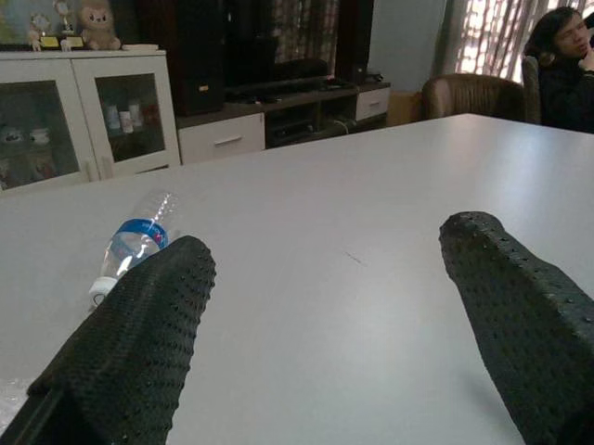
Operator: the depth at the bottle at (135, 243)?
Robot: Around 0.354 m.
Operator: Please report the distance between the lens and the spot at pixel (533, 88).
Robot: Around 1.352 m.
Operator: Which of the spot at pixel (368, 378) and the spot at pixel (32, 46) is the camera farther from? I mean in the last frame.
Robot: The spot at pixel (32, 46).
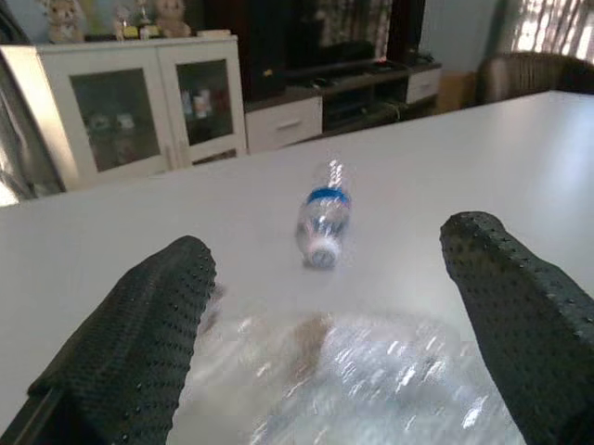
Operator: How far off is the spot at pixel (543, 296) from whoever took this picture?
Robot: Around 0.063 m.
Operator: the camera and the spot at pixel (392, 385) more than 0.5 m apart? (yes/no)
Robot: No.
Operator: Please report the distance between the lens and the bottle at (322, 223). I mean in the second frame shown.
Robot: Around 0.393 m.
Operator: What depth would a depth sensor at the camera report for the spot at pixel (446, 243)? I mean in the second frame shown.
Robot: Around 0.101 m.
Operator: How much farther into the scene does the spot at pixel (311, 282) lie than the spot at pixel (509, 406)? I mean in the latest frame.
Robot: Around 0.275 m.
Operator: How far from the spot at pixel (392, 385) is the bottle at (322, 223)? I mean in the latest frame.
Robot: Around 0.209 m.
